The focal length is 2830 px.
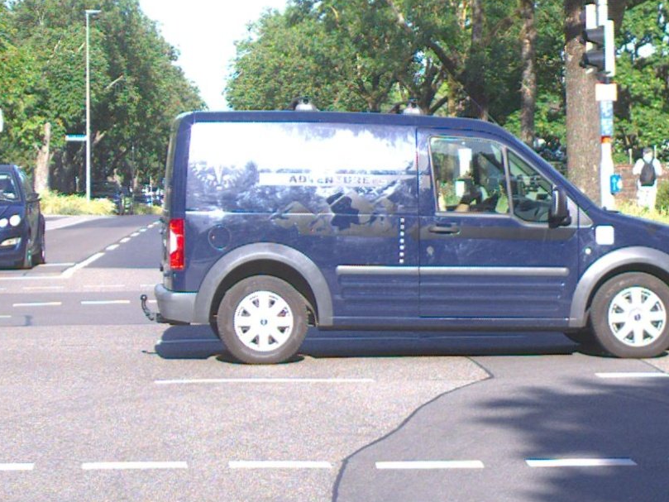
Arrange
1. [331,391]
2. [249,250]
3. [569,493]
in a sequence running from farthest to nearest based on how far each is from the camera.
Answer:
[249,250] → [331,391] → [569,493]

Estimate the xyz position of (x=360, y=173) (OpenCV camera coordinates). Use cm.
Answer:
(18, -54, 1999)

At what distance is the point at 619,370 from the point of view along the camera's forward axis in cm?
1949

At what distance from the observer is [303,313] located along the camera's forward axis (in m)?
20.1

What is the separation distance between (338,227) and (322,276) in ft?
1.19

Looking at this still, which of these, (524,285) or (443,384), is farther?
(524,285)

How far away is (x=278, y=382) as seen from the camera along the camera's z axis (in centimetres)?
1875

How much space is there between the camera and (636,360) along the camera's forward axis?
20164 mm

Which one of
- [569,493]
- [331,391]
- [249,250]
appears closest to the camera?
[569,493]

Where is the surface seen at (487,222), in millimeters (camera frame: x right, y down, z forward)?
(1084, -201, 20094)

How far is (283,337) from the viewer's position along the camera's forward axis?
2001 centimetres

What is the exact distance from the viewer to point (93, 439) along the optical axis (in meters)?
14.7

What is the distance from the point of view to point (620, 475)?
13.1m

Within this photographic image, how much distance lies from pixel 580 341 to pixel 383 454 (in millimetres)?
6793

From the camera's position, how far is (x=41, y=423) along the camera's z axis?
15.6 metres

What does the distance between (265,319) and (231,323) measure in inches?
9.8

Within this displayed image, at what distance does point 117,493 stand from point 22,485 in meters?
0.57

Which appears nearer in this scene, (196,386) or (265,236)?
(196,386)

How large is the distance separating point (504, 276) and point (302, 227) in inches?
58.3

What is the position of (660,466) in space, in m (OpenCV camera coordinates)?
(1.54, 1.01, 13.41)

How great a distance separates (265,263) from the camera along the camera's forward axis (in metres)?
19.9

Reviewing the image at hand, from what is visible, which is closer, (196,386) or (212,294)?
(196,386)

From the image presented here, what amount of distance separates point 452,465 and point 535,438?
133 cm
